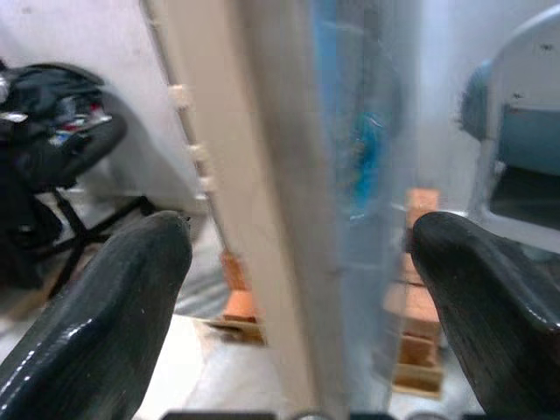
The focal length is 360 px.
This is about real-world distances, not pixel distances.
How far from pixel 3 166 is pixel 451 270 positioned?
105.8 centimetres

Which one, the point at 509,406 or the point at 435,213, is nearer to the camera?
the point at 509,406

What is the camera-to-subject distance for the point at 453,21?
0.821 meters

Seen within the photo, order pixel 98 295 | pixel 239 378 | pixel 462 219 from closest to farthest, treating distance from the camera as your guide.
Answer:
pixel 98 295, pixel 462 219, pixel 239 378

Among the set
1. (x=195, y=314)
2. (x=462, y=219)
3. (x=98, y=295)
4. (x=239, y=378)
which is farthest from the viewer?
(x=195, y=314)

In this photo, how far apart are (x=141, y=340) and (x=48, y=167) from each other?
1041 millimetres

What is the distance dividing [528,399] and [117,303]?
7.3 cm

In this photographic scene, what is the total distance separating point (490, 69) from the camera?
1.721ft

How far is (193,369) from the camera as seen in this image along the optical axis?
90.9cm

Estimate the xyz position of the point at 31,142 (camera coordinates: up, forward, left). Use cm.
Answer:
(17.9, 92.4, 65.5)

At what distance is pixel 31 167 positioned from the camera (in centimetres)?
89.2

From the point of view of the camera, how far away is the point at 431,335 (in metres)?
0.741

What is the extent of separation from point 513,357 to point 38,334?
8.1 centimetres

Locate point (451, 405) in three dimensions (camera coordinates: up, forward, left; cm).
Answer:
(-41.9, 76.2, -36.3)

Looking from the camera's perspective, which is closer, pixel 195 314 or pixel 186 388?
pixel 186 388

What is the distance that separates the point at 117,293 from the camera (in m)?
0.062

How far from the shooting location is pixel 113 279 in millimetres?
64

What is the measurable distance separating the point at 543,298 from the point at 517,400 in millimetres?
19

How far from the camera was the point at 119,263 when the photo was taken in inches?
2.65

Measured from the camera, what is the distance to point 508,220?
61.8cm

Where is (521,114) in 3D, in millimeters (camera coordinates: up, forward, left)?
(153, 558, -376)

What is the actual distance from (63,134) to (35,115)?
0.308 feet

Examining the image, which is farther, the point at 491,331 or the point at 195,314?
the point at 195,314
